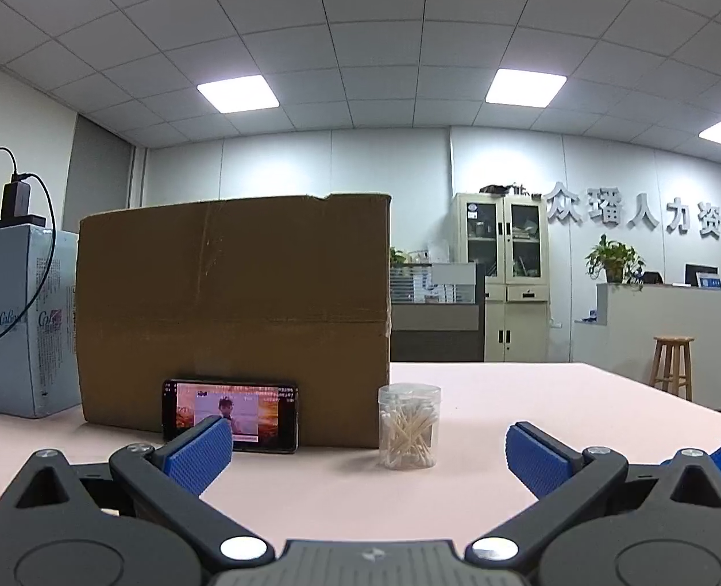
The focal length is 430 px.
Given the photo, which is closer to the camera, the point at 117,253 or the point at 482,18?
the point at 117,253

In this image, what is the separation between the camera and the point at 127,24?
2.109 metres

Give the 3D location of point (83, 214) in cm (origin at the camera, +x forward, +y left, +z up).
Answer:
(347.0, 266.4, 79.8)

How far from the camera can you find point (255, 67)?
2.956 metres

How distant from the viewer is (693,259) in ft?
12.596

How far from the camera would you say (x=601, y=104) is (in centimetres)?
323.5

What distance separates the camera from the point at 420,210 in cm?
418.1

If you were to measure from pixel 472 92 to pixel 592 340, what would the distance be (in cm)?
227.5

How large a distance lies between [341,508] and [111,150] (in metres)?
4.720

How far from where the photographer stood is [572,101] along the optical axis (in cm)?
326.7

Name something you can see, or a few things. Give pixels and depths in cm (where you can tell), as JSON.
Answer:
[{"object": "plain brown cardboard box", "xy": [235, 315], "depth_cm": 48.0}, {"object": "clear round jar", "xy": [408, 427]}, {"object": "smartphone", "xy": [230, 416]}, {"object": "pink table", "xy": [485, 401], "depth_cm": 67.6}]

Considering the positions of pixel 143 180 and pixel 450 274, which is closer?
pixel 450 274

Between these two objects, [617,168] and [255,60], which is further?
[617,168]

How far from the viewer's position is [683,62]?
2191 mm

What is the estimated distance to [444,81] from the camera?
3.227m

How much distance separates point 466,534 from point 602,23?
3045 millimetres

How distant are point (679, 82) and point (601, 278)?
6.123 ft

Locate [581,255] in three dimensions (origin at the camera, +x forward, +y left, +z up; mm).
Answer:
(3951, -2235, 403)
